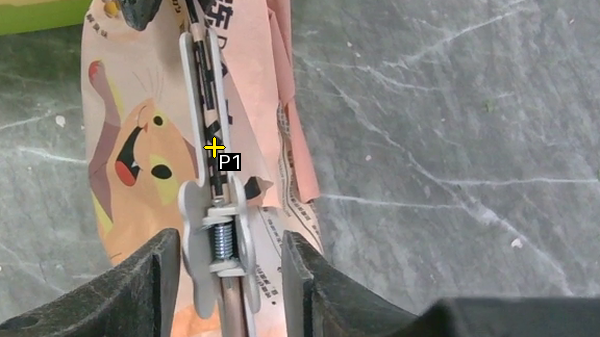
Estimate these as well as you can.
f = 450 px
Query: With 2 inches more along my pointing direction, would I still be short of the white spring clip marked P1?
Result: No.
